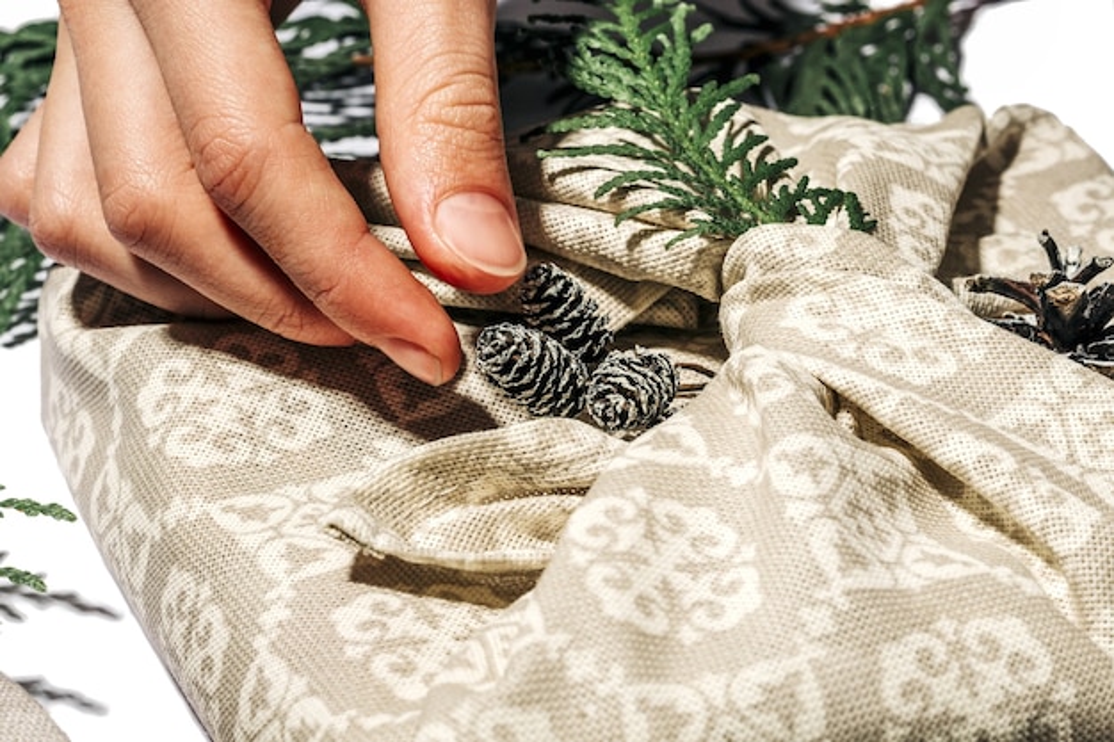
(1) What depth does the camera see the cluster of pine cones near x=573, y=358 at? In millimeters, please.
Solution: 285 millimeters
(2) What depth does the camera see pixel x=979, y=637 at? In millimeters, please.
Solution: 240 millimeters
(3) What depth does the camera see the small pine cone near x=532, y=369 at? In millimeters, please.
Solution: 279 millimeters
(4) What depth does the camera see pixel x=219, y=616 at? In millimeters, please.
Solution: 266 millimeters
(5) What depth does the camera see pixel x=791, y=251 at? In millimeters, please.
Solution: 280 millimeters
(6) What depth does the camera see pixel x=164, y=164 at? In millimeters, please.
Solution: 292 millimeters
